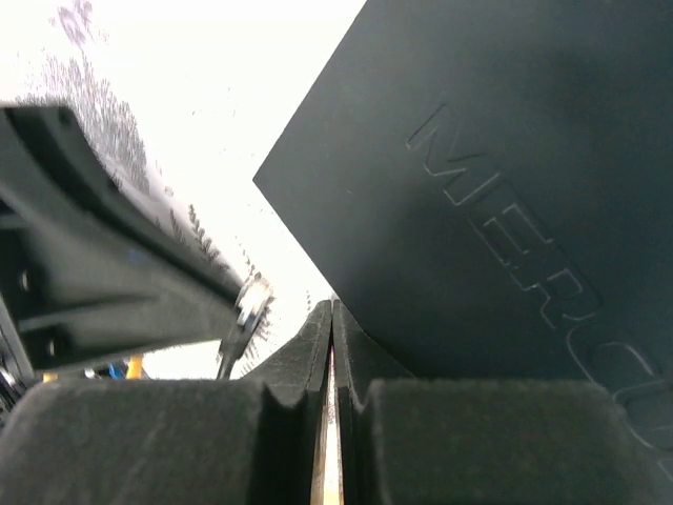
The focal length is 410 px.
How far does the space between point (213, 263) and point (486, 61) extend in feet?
0.499

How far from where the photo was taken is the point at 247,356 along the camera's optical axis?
0.695 feet

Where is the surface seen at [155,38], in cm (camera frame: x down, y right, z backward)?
(-8.4, -7.0, -15.8)

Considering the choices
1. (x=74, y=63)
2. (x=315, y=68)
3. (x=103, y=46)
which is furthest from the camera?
(x=74, y=63)

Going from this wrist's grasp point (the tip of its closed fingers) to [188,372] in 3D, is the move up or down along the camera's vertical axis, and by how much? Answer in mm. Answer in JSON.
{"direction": "down", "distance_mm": 57}

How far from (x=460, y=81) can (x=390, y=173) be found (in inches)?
0.95

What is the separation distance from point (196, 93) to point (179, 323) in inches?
3.53

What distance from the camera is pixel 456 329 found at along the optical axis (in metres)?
0.098

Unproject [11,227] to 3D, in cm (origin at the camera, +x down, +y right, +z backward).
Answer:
(-1.0, -11.3, -14.2)

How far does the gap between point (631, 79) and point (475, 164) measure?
0.094 ft

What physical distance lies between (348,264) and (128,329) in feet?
0.350

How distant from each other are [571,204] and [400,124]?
3.9 centimetres

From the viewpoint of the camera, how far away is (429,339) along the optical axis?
0.102m

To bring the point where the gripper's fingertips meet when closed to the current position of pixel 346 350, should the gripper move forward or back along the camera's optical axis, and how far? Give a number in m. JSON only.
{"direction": "back", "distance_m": 0.052}

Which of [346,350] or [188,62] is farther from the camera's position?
[188,62]

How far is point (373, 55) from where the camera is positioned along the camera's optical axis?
9.0 cm

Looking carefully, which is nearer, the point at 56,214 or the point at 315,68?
the point at 315,68

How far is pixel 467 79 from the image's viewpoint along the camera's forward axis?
0.267 feet

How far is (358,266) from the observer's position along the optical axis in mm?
108

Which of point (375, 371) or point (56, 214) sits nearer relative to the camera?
point (375, 371)

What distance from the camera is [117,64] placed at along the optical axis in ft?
0.593

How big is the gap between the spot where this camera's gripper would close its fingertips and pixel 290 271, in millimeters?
25

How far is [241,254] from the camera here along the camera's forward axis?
0.179 metres

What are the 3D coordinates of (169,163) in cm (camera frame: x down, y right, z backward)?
(-4.2, -7.5, -18.6)

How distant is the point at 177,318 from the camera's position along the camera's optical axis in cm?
16.4

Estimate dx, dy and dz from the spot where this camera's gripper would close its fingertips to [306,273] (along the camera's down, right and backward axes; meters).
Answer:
(-0.013, -0.010, -0.008)

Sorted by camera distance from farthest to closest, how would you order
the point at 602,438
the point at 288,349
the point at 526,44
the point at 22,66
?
the point at 22,66 → the point at 288,349 → the point at 526,44 → the point at 602,438
